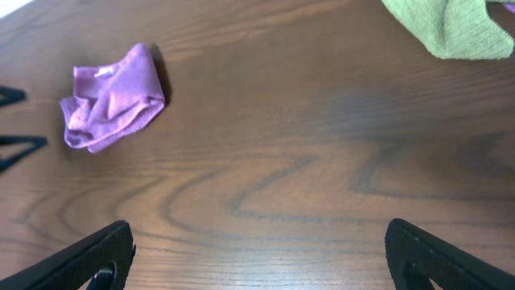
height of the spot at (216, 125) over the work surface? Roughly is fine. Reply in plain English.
It's 0 centimetres up.
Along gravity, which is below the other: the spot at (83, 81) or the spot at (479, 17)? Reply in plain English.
It's the spot at (479, 17).
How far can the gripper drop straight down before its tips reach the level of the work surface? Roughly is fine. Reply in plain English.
The tips are 18 centimetres up.
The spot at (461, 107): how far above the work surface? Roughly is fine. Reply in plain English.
Its height is 0 centimetres.
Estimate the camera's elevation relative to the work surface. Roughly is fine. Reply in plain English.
The camera is at 27 centimetres.
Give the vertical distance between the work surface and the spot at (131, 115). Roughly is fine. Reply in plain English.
It's 3 centimetres up.
